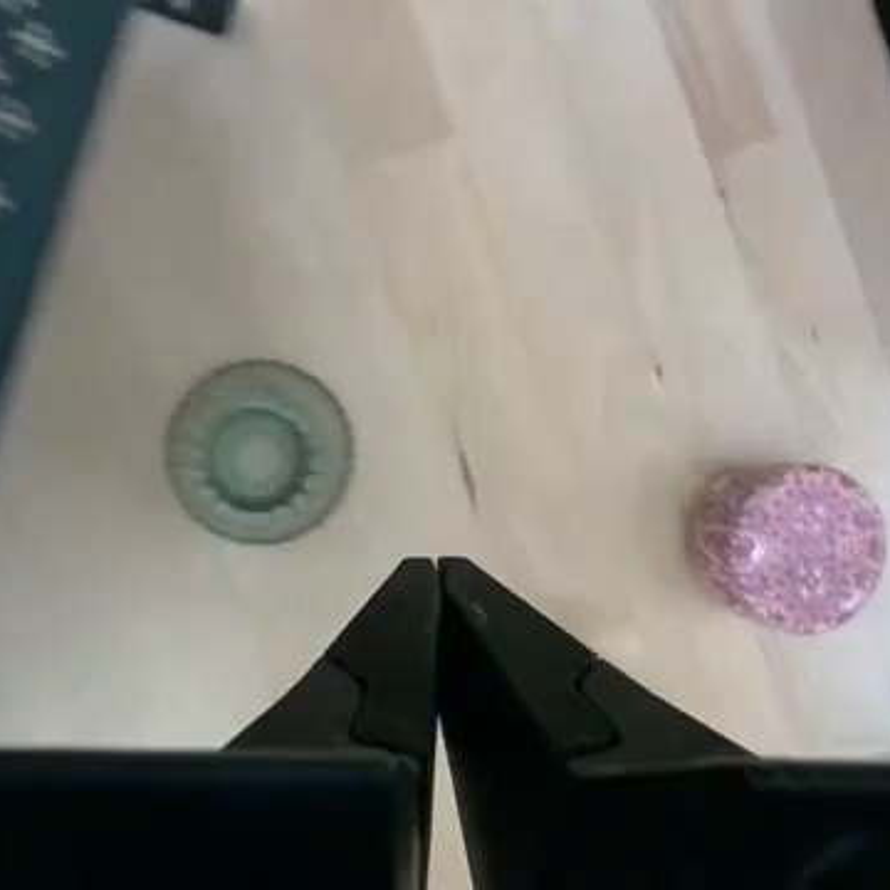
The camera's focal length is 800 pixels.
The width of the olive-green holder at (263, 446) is 6.9 centimetres.
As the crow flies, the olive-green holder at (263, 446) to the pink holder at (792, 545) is 20.2 centimetres.
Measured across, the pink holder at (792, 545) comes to 7.1 centimetres.
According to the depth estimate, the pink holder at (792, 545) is 29.8 centimetres from the camera.
